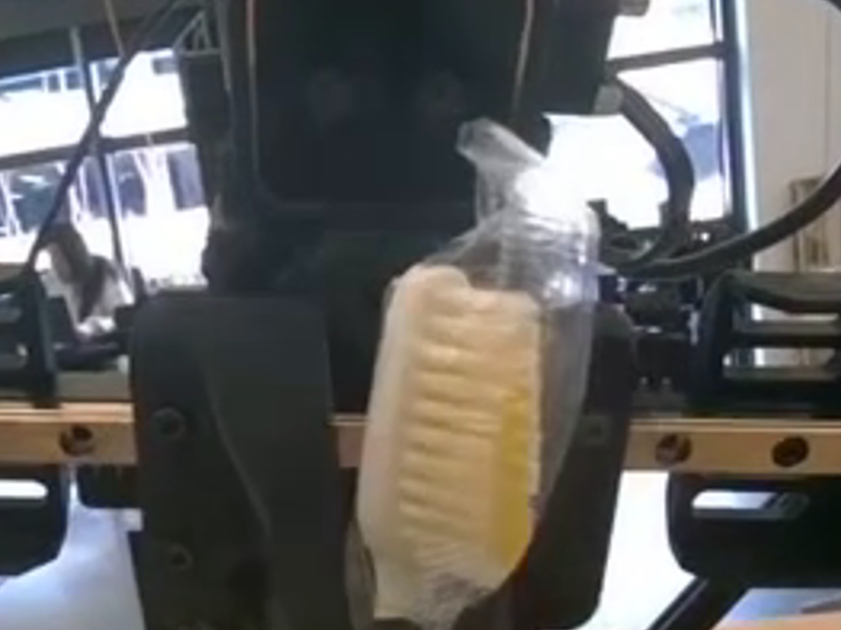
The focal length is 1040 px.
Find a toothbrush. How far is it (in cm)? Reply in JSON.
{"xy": [455, 426], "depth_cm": 10.6}
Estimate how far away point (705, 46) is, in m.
4.193
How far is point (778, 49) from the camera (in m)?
4.144
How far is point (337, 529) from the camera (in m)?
0.144
